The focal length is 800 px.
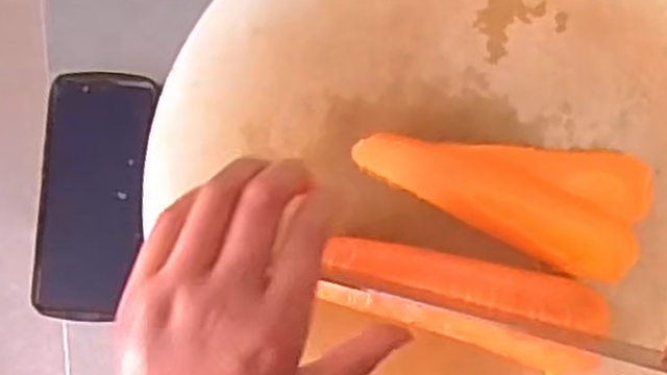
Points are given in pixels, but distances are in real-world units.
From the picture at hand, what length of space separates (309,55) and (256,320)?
10.01 inches

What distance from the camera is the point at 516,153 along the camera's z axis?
1.620 feet

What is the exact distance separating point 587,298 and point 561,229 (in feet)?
0.155

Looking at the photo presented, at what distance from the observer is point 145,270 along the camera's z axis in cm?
32.8

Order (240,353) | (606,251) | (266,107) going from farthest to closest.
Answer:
(266,107)
(606,251)
(240,353)

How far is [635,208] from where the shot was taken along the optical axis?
47.2 centimetres

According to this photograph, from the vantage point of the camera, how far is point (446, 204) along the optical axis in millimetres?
499

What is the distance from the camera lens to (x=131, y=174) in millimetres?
555

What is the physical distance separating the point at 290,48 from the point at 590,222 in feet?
0.728

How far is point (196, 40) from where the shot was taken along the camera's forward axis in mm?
537

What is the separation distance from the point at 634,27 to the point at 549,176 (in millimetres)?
111

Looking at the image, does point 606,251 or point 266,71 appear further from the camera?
point 266,71

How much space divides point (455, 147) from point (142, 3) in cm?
24.7

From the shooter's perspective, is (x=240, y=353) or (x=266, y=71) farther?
(x=266, y=71)

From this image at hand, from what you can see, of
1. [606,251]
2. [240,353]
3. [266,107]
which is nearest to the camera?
[240,353]

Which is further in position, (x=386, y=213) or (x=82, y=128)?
(x=82, y=128)

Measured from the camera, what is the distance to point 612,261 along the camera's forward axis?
47.4 cm

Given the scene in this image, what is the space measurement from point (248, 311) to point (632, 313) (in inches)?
10.57

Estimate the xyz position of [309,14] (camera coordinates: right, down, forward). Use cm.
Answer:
(-1.6, -11.5, 52.5)

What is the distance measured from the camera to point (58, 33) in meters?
0.583

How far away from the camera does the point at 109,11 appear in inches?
22.51

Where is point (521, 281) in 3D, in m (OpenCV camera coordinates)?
(0.110, 0.055, 0.463)

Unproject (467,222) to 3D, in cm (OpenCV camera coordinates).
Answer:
(8.4, 2.2, 49.7)
